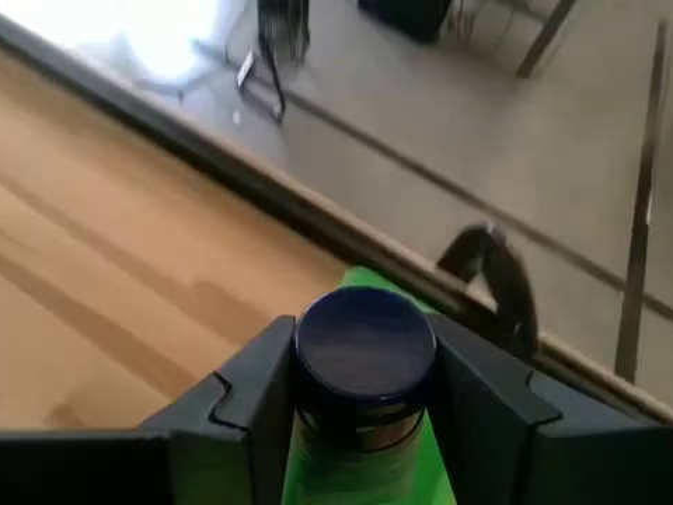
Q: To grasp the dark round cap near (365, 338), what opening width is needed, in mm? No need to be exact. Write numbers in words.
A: twenty-six millimetres
